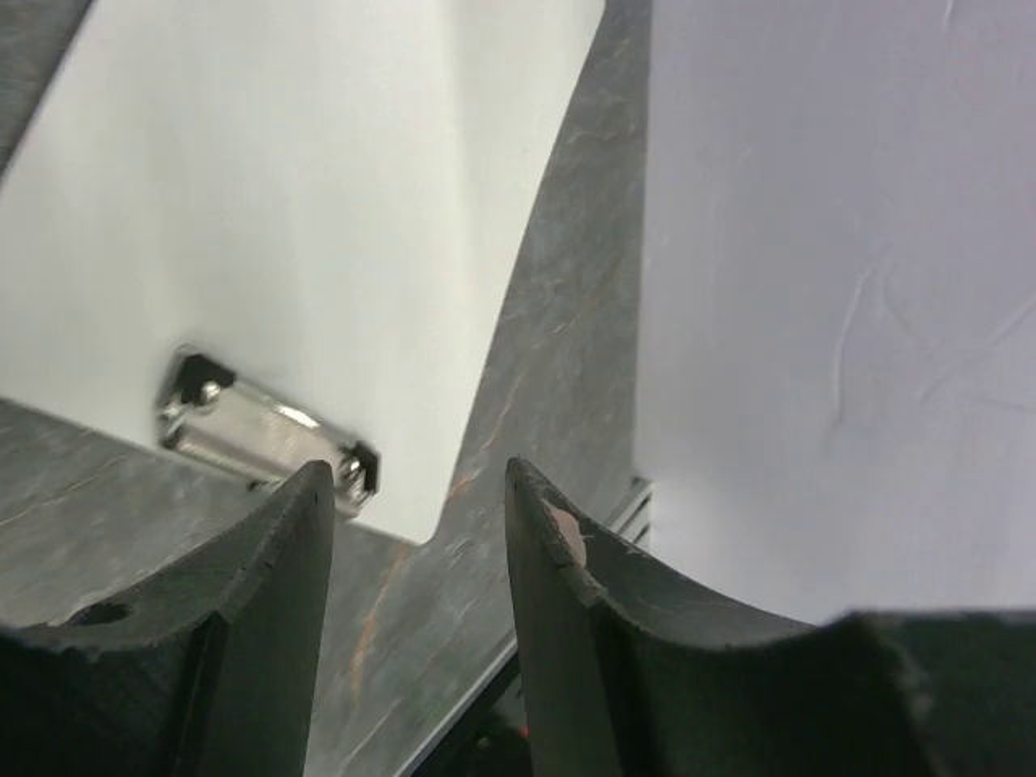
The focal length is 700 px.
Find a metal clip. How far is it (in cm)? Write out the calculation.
Location: (230, 428)
Edges: (246, 482), (286, 402)
Span in pixels = √((286 − 246)² + (482 − 402)²) = 89 px
True span ≈ 2.9 cm
Distance = focal length × true span ÷ span in pixels = 700 × 2.9 ÷ 89 = 22.8 cm
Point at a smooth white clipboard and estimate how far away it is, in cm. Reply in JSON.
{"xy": [264, 198], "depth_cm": 21.4}
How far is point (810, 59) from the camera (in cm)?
43.5
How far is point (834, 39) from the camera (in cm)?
42.5
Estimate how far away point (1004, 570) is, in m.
0.459
